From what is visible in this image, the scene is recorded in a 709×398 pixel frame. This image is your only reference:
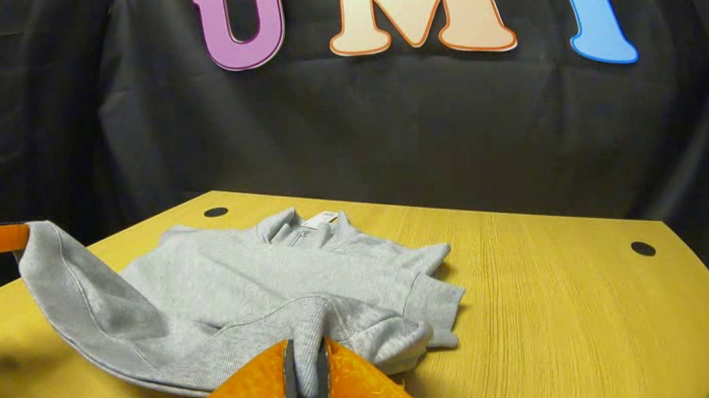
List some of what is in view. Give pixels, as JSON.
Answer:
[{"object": "white label", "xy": [322, 217]}]

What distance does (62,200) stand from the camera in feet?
2.248

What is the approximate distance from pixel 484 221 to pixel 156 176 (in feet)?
3.123

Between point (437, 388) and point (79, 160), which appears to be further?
point (79, 160)

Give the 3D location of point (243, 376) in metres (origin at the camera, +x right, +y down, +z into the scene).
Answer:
(-0.037, 0.073, 0.095)

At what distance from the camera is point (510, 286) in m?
0.362

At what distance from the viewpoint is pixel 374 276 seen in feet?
1.136

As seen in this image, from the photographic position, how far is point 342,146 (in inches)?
27.30

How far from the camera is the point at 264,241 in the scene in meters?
0.496

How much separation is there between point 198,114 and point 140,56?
1.142 feet

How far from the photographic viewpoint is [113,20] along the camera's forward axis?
0.700 m

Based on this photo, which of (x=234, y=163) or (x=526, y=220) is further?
(x=234, y=163)

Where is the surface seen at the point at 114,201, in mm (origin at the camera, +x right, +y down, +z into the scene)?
(-834, 8, 908)

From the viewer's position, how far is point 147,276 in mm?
349

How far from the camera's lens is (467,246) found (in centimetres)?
48.7

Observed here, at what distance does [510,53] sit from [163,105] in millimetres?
904

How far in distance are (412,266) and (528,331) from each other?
0.174 metres

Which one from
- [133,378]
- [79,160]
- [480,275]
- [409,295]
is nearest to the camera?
[133,378]
